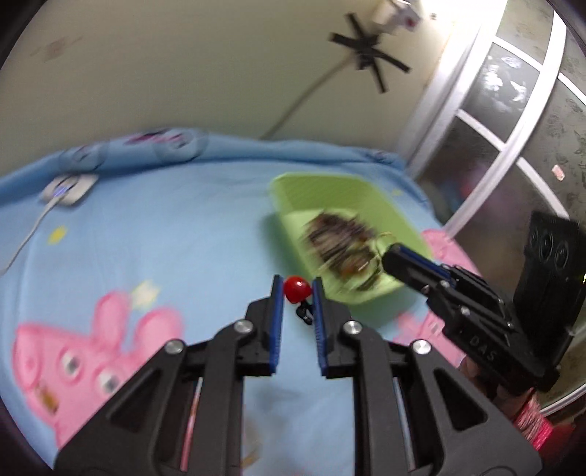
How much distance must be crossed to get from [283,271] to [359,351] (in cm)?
17.0

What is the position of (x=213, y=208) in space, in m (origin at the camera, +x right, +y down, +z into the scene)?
(-0.099, -0.029, 0.260)

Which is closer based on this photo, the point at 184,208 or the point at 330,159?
the point at 184,208

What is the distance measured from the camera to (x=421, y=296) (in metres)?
0.27

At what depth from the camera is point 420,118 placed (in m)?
0.47

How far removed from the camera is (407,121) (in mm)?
501

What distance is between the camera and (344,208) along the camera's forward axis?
33.6 cm

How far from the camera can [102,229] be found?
0.18 meters

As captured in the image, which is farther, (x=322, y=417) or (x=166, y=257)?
(x=166, y=257)

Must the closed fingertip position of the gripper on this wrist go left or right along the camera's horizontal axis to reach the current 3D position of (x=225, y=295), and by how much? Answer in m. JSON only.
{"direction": "left", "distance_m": 0.063}

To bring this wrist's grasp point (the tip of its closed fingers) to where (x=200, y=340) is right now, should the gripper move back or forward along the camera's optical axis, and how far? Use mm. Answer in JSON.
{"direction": "forward", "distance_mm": 27}

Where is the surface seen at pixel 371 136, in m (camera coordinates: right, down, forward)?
(0.182, -0.229, 0.487)

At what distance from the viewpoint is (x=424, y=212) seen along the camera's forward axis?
0.45 meters

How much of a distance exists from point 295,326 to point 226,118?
303 millimetres

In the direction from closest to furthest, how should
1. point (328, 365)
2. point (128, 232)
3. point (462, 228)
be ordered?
point (328, 365)
point (128, 232)
point (462, 228)

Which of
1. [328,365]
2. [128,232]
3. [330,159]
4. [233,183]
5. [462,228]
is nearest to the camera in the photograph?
[328,365]

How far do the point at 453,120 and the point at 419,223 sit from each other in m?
0.33

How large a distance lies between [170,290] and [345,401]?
0.18 metres

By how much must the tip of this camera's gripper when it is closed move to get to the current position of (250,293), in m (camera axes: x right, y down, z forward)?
(-0.042, 0.022, 0.073)

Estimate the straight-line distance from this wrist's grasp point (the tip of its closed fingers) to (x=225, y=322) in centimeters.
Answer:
8.6

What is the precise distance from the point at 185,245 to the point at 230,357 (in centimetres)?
17.9

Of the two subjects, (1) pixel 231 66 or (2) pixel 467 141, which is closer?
(1) pixel 231 66

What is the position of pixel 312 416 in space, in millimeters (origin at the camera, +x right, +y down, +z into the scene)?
(13, 149, 138)

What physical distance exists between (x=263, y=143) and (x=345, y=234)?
0.19 m

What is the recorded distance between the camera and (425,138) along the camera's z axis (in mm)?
514

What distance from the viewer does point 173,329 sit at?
15.4 cm

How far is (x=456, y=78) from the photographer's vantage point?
1.204 ft
